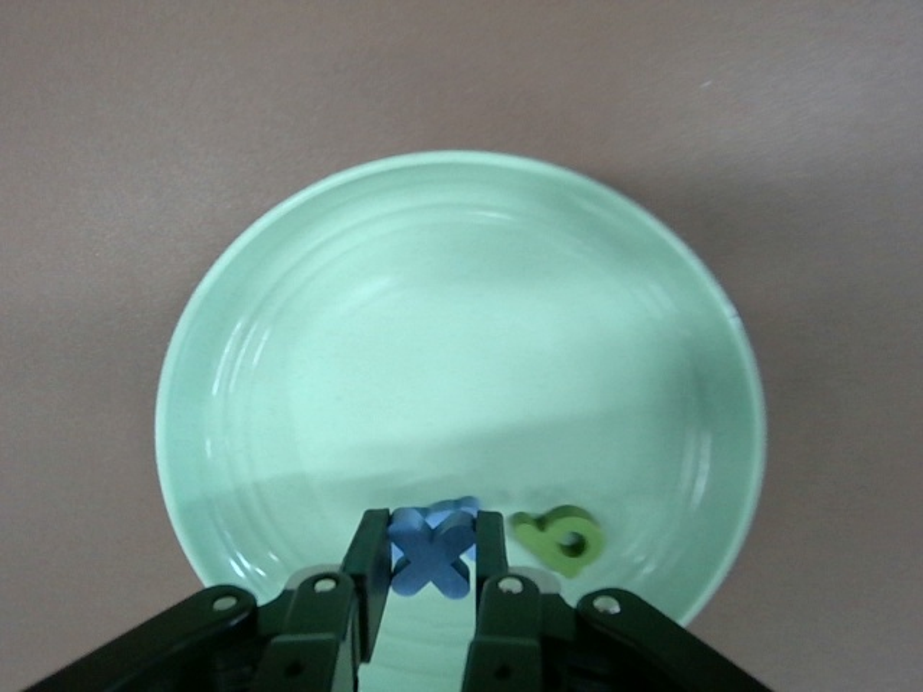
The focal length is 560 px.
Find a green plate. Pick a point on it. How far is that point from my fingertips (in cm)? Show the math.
Where the fingertips would meet: pixel (431, 563), depth ≈ 16.4 cm
Green plate: pixel (443, 325), depth ≈ 19.6 cm
Ahead = object depth − fingertip depth = 19.6 − 16.4 = 3.2 cm
Right of the fingertips ≈ 0.2 cm
Down from the fingertips ≈ -7.2 cm
Straight-line distance = √(ahead² + right² + down²) = √(3.2² + 0.2² + (-7.2)²) = 7.9 cm
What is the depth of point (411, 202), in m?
0.180
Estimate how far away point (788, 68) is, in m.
0.180
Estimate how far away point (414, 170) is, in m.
0.163
